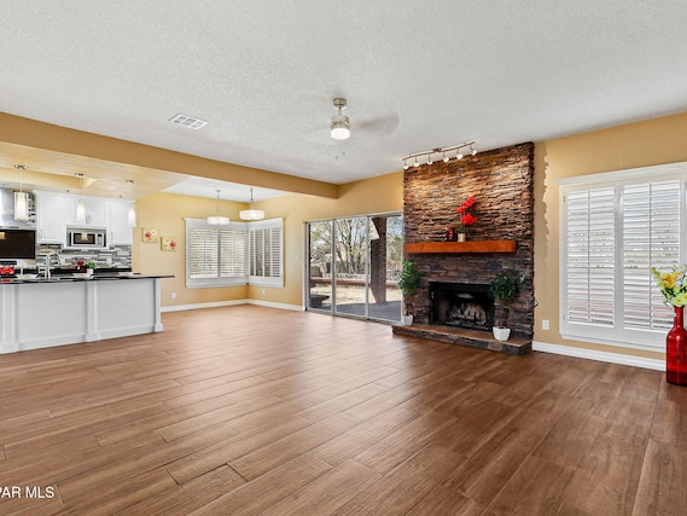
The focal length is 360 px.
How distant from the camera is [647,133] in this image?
407 cm

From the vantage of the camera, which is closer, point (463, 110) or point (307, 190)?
point (463, 110)

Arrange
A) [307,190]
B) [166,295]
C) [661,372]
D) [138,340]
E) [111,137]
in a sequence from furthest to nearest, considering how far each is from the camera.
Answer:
1. [166,295]
2. [307,190]
3. [138,340]
4. [111,137]
5. [661,372]

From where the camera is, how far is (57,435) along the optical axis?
2.68m

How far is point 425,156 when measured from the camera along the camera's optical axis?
563 centimetres

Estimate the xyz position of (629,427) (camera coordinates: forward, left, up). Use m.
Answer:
(2.66, -2.15, -1.27)

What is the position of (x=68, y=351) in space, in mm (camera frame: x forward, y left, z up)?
(5155, 3782, -1280)

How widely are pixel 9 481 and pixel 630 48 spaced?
16.5 ft

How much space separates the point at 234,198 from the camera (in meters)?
9.74

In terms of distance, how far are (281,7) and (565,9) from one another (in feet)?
5.96

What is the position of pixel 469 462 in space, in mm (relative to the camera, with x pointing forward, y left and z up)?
(2235, -782, -1267)

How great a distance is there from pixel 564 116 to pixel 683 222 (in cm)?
171

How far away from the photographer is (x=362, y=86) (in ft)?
11.0

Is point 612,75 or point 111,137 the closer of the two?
point 612,75

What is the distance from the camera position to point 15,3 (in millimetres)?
2340

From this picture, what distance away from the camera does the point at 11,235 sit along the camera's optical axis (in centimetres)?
708

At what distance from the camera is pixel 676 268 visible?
383cm

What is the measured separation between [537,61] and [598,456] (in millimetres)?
2919

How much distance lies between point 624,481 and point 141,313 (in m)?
6.59

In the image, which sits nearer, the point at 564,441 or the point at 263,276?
the point at 564,441

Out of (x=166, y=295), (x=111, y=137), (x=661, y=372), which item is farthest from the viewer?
(x=166, y=295)

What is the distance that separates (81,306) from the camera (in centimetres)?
571

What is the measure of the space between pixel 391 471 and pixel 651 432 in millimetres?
2002
